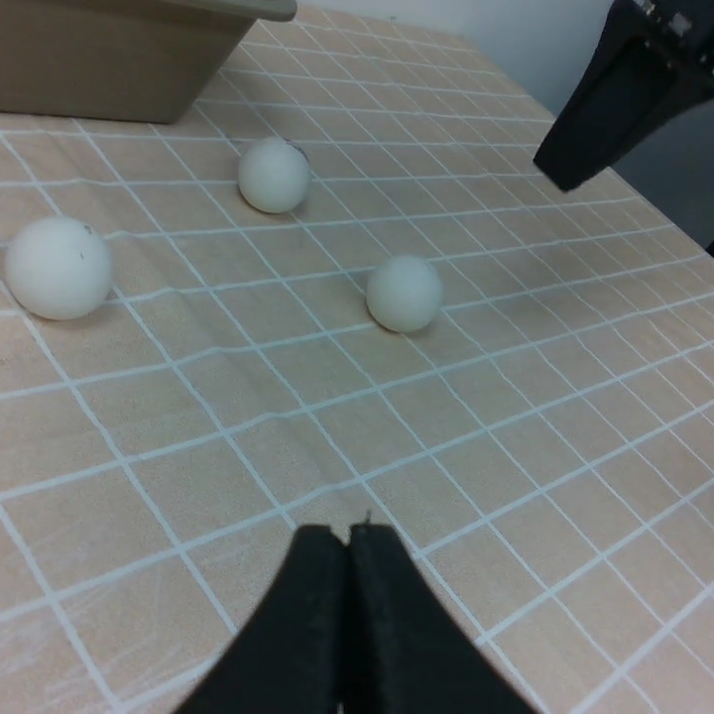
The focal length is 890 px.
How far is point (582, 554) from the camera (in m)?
0.40
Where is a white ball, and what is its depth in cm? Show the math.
Pixel: (59, 269)
Opposite edges: (4, 268), (111, 268)
Span in the image = 111 − 4 = 107 px
True span ≈ 3.8 cm
Depth = focal length × true span ÷ span in the image = 890 × 3.8 ÷ 107 = 31.6 cm
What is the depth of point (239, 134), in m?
0.54
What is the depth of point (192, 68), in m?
0.47
